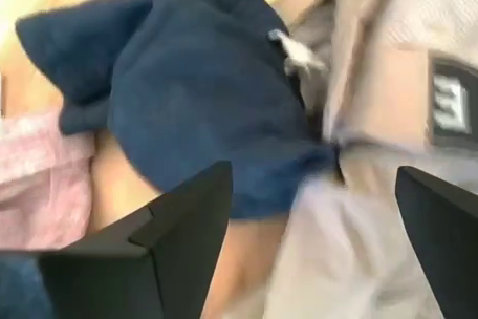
**Question:** How much should the hand move up or down, in its own frame, to line up with the navy garment at pixel <163, 34>?
**Answer:** Up by 3.9 cm

**Question:** How far across, left or right, is the navy garment at pixel <163, 34> from the jaws?
**Answer:** Left by 7.9 cm

**Question:** how far is the navy garment at pixel <163, 34> in front of gripper along the direction its pointing
**Answer:** 11.1 cm

